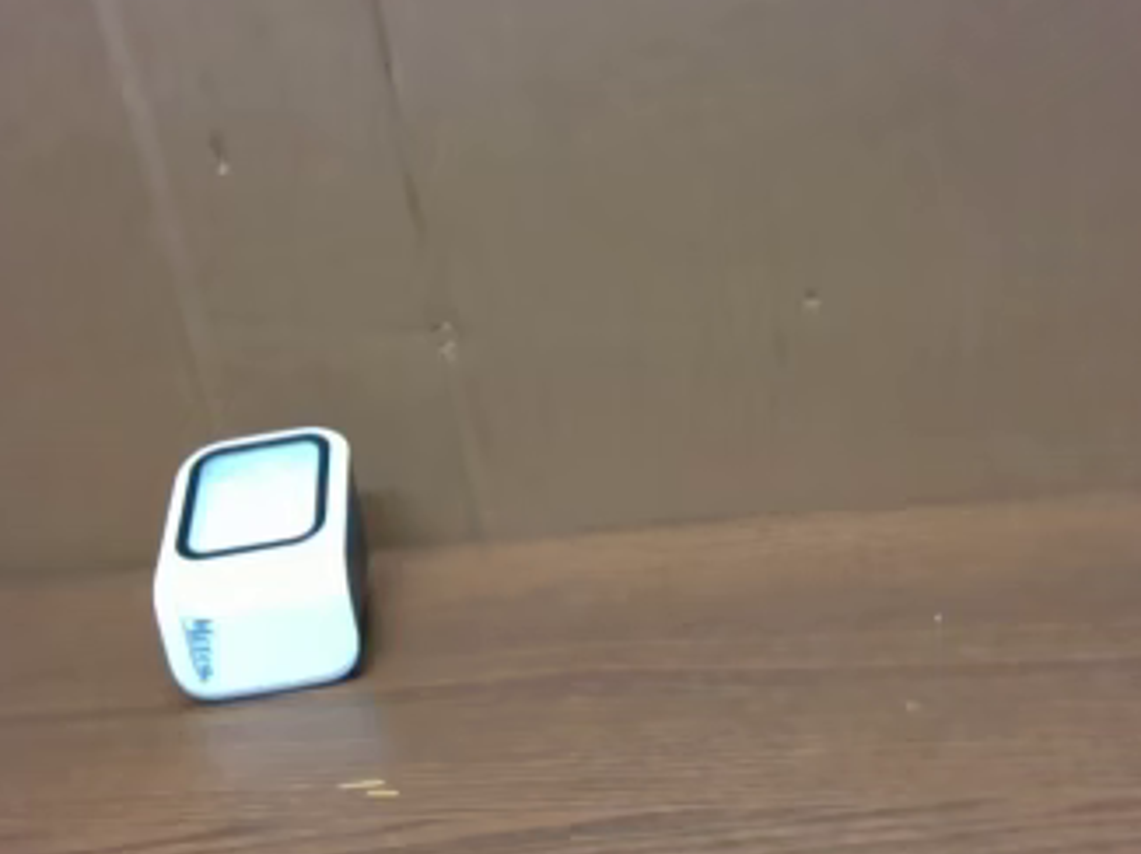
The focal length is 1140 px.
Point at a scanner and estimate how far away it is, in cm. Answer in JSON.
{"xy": [260, 561], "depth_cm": 51.6}
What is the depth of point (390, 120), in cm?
56.7
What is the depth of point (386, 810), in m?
0.434
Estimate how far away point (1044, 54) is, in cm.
51.0
